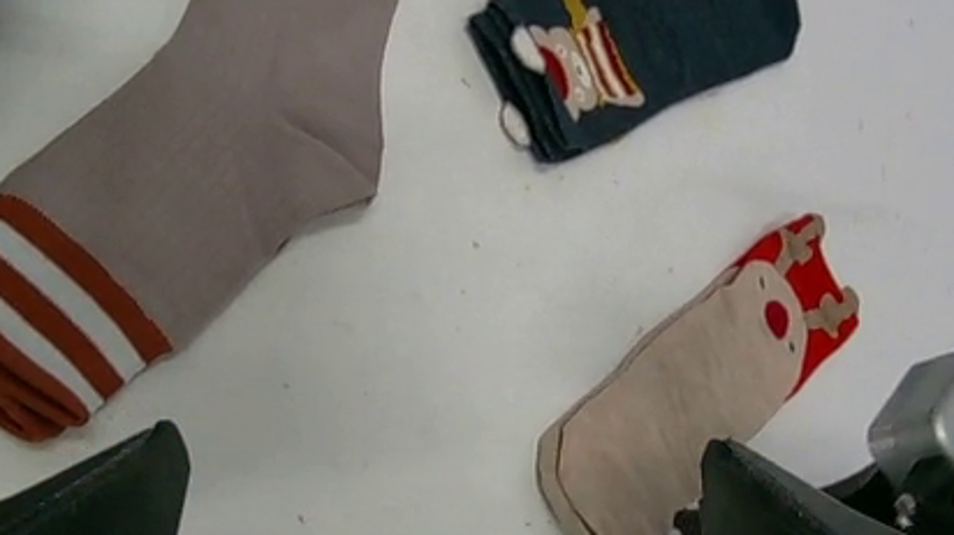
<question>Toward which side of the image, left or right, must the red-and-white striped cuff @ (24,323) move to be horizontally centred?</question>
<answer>right</answer>
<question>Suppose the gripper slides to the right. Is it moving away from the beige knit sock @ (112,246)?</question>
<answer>yes</answer>
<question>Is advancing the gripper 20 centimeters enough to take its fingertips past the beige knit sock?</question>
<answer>yes</answer>
